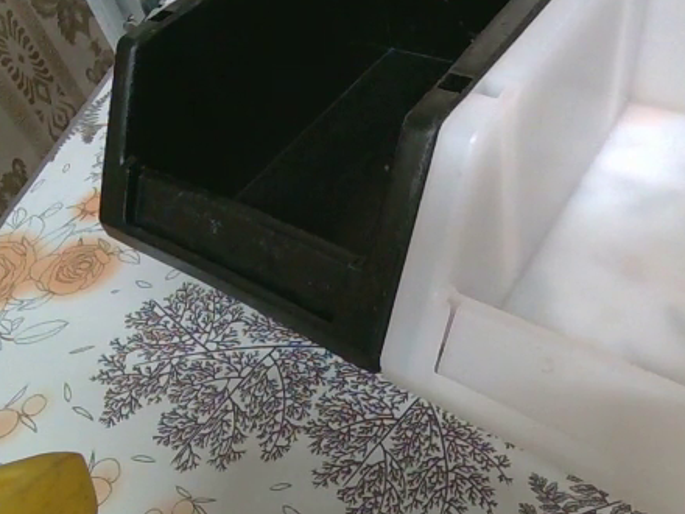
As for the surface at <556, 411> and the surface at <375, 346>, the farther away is the surface at <375, 346>.
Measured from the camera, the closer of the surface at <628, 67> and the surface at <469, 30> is the surface at <628, 67>.
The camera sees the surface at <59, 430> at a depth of 20.2 cm.
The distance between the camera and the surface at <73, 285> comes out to 24.5 cm.
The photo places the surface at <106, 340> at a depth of 22.3 cm.
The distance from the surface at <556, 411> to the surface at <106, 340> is 15.9 cm.
